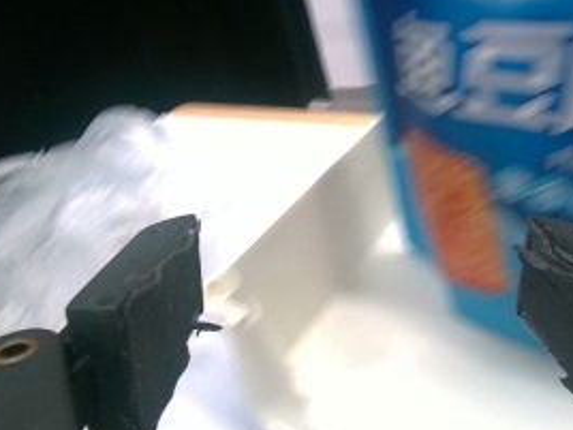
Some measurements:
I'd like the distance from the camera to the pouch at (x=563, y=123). Roughly 6.4 in.
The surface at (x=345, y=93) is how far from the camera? Roughly 80.3 in.
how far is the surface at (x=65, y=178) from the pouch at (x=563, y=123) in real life Roughly 13.9 in.
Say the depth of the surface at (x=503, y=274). Roughly 8.6 in.
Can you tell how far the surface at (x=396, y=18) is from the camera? Roughly 7.2 in.
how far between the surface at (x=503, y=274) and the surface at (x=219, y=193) Roughly 11.5 in.
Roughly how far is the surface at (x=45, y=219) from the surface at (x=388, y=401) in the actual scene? Roughly 11.0 in.
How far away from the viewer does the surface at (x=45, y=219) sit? Roughly 14.2 in.
